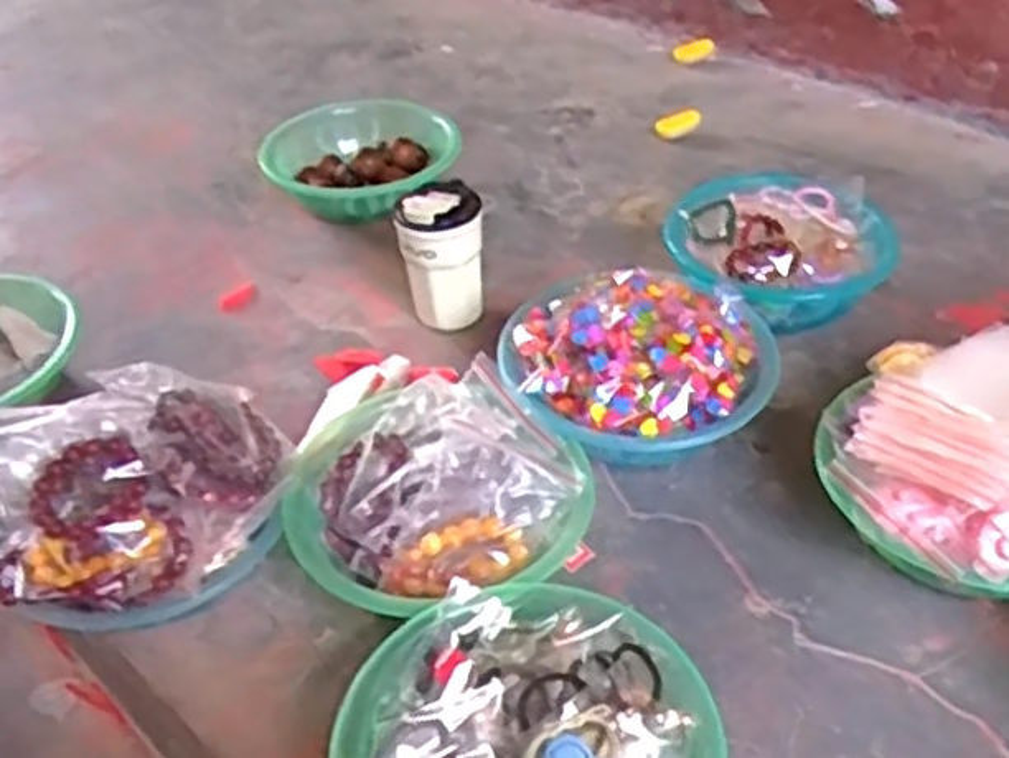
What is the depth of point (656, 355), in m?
0.880
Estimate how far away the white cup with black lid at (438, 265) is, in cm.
106.6
